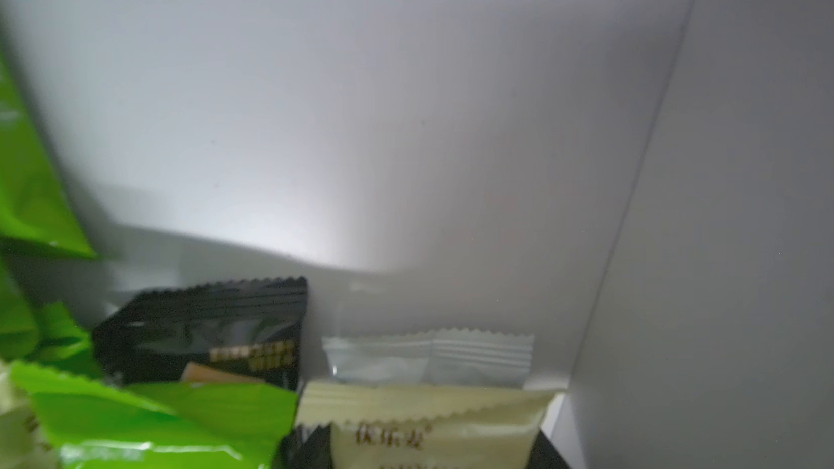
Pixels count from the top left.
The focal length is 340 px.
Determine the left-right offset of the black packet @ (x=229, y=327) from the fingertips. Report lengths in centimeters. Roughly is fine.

Seen from the wrist camera, the black packet @ (x=229, y=327) is offset from the fingertips by 5 centimeters left.

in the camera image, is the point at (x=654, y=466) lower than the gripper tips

Yes.

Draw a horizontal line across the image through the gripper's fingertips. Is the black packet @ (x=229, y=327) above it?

Yes.

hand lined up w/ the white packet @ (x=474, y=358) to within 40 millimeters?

yes

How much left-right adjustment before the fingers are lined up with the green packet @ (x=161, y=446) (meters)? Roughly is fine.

The arm's lateral step to align the jaws with the green packet @ (x=161, y=446) is 0.05 meters left.

